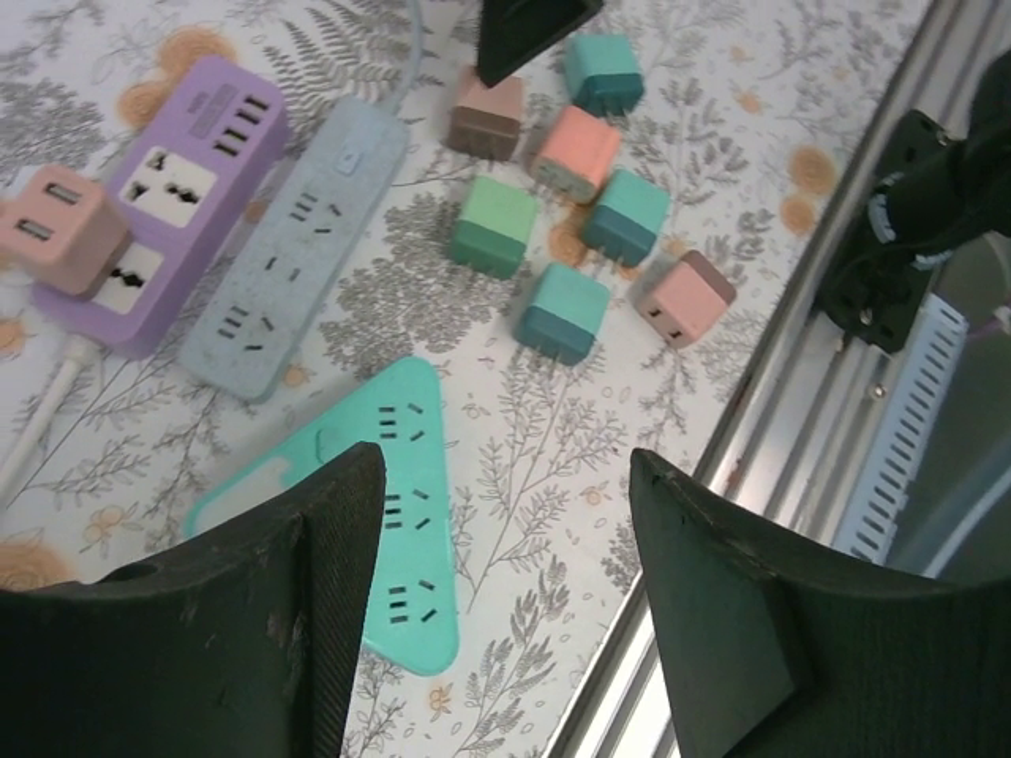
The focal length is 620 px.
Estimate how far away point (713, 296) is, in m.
0.367
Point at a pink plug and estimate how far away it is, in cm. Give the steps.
Position in the image: (60, 229)
Opposite edges: (28, 272), (99, 187)
Size in the image = sqrt((99 - 28)^2 + (272 - 187)^2) = 111 px
Physical size: about 4.4 cm
Distance from the camera = focal length * physical size / size in the image = 620 * 4.4 / 111 = 24.6 cm
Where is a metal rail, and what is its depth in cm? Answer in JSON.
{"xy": [822, 411], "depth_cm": 40.2}
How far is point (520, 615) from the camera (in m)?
0.327
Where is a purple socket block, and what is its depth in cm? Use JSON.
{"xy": [177, 193], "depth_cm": 30.2}
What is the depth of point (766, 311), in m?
0.408
